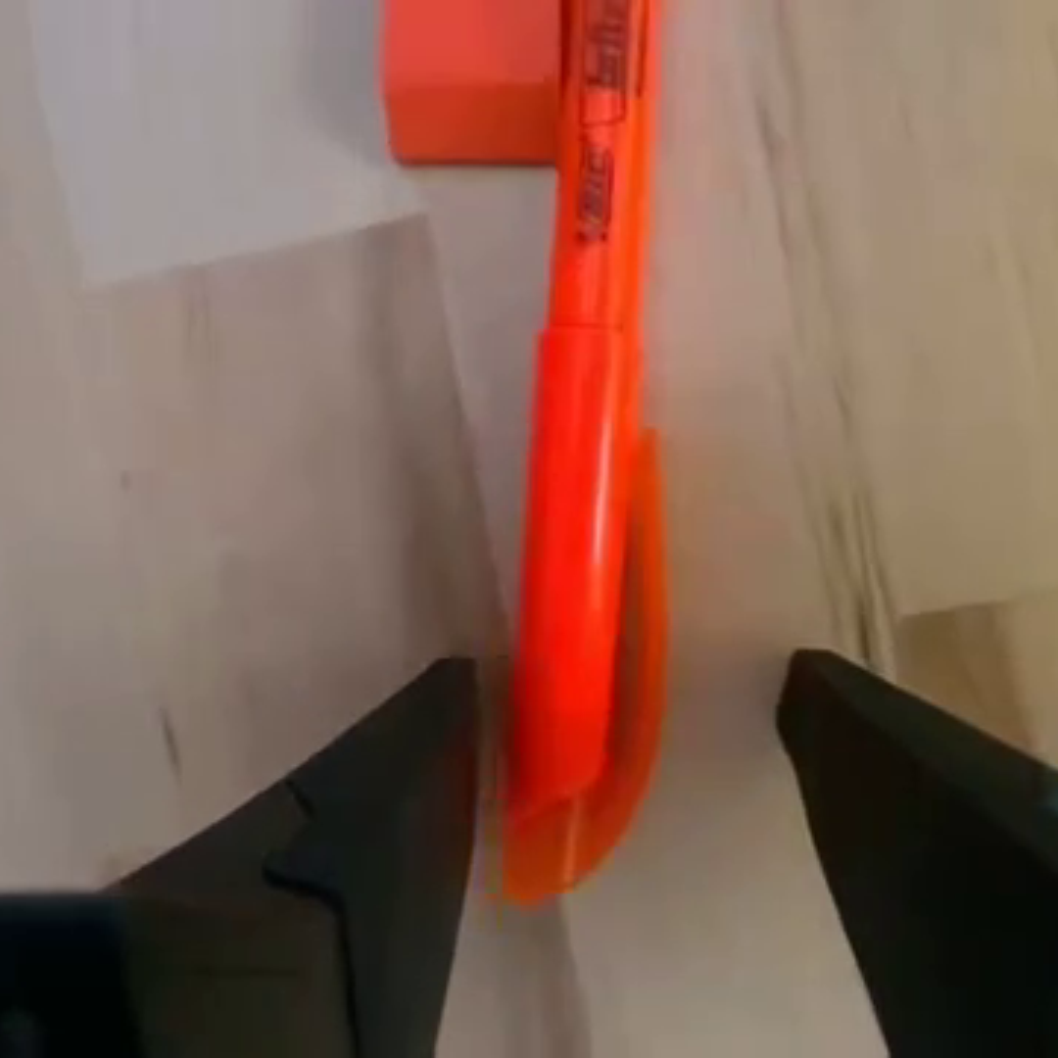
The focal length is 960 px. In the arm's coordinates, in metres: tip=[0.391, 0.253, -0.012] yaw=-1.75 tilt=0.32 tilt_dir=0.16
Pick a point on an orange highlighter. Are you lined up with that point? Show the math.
Orange highlighter: at (589, 442)
Where the gripper would land: (654, 693)
Offset right in the image ≈ -0.005 m
Offset up in the image ≈ 0.029 m
Image right, in the arm's axes = (cos(yaw), sin(yaw)) = (cos(-1.75), sin(-1.75)) = (-0.178, -0.984)
Image up, in the arm's axes = (-sin(yaw), cos(yaw)) = (0.984, -0.178)
Move = offset right × image right + offset up × image up = -0.005 × (-0.178, -0.984) + 0.029 × (0.984, -0.178) = (0.029, 0.000) m
Target = tip + move = (0.391, 0.253) + (0.029, 0.000) = (0.420, 0.253) m
Distance to move = √(0.029² + 0.000²) = 0.029 m
Lined up (within 0.02 m)? 0.029 ≥ 0.02, so no
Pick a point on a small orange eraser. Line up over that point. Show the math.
Small orange eraser: at (474, 83)
Where the gripper would land: (654, 693)
Offset right in the image ≈ -0.016 m
Offset up in the image ≈ 0.062 m
Image right, in the arm's axes = (cos(yaw), sin(yaw)) = (cos(-1.75), sin(-1.75)) = (-0.178, -0.984)
Image up, in the arm's axes = (-sin(yaw), cos(yaw)) = (0.984, -0.178)
Move = offset right × image right + offset up × image up = -0.016 × (-0.178, -0.984) + 0.062 × (0.984, -0.178) = (0.064, 0.005) m
Target = tip + move = (0.391, 0.253) + (0.064, 0.005) = (0.455, 0.258) m
Distance to move = √(0.064² + 0.005²) = 0.064 m
Already lined up (within 0.02 m)? 0.064 ≥ 0.02, so no
